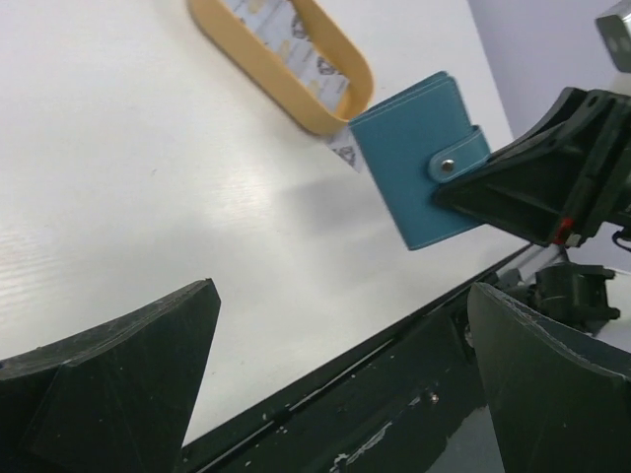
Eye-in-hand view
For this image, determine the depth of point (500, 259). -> About 624 millimetres
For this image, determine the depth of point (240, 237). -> About 364 millimetres
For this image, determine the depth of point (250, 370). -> About 344 millimetres
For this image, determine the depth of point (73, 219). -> About 293 millimetres
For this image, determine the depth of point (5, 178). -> About 277 millimetres
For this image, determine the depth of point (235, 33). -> About 368 millimetres
